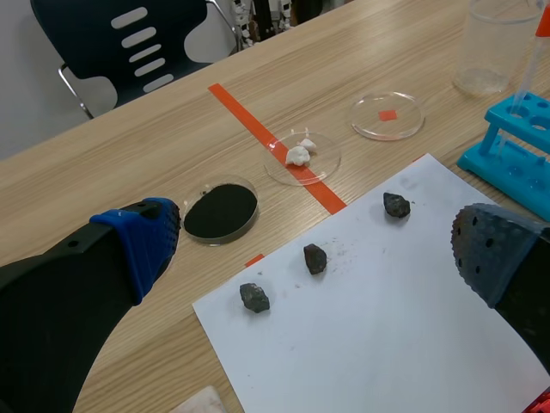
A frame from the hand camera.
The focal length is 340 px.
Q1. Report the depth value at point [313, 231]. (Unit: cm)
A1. 33.6 cm

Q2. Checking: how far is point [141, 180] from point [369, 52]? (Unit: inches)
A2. 15.4 in

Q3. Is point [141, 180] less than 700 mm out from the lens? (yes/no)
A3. yes

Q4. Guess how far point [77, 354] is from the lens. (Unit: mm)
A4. 73 mm

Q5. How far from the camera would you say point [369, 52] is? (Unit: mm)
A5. 523 mm

